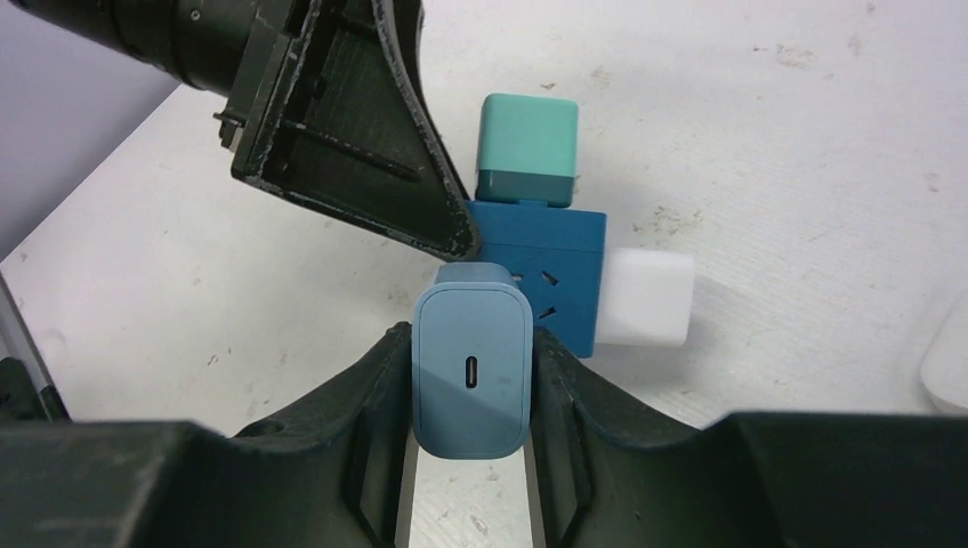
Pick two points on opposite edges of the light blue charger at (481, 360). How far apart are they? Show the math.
Actual size ≈ 2.7 cm
Edge pixels: (412, 360), (531, 360)
Apparent size = 531 − 412 = 119 px
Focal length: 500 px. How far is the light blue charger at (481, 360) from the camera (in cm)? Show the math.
Depth = focal length × actual size ÷ apparent size = 500 × 2.7 ÷ 119 = 11.3 cm
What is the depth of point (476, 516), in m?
0.248
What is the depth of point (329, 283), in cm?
35.6
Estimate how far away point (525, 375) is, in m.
0.112
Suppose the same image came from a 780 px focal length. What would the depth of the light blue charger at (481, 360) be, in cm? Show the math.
Depth = focal length × actual size ÷ apparent size = 780 × 2.7 ÷ 119 = 17.7 cm
